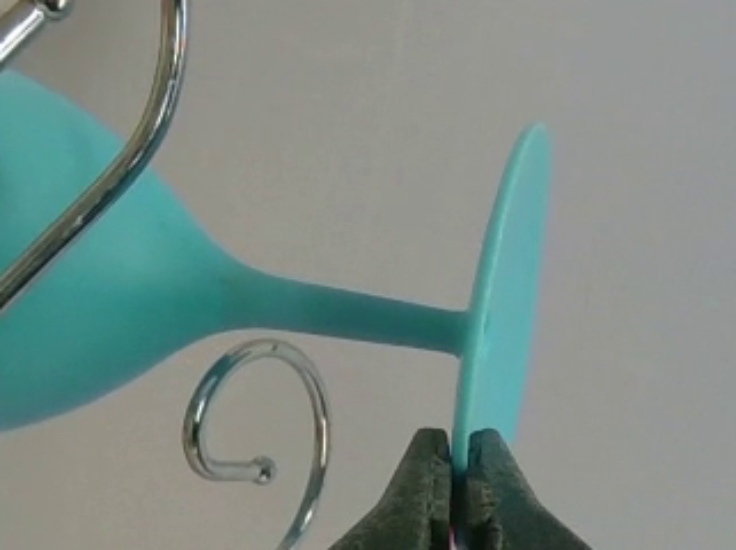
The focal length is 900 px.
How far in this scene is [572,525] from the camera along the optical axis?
42.3cm

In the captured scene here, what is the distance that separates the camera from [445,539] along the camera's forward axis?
0.098 metres

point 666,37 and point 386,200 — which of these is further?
point 386,200

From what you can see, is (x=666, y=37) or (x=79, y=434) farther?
(x=79, y=434)

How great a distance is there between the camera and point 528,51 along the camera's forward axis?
0.418 meters

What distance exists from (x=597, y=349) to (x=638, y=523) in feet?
0.282

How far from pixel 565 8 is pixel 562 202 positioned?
0.287ft

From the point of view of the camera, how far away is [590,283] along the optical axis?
41.4 centimetres

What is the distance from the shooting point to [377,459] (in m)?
0.463

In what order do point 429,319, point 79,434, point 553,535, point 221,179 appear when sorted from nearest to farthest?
point 553,535, point 429,319, point 221,179, point 79,434

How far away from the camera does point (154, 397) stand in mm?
512

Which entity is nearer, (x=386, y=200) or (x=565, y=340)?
(x=565, y=340)

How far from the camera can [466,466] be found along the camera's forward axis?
123 millimetres

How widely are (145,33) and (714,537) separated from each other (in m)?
0.383

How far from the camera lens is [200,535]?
0.508 m

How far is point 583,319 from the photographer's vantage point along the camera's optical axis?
416mm

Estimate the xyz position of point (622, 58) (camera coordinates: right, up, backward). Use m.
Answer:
(0.114, 0.097, -0.402)

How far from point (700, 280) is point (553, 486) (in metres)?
0.121

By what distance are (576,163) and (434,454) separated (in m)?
0.308

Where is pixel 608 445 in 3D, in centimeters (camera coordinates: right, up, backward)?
(11.4, -8.1, -41.5)

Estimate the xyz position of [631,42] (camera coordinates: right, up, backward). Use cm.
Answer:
(11.8, 10.4, -40.0)

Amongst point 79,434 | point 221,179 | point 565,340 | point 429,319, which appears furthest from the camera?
point 79,434

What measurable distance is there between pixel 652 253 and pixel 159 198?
0.939 ft
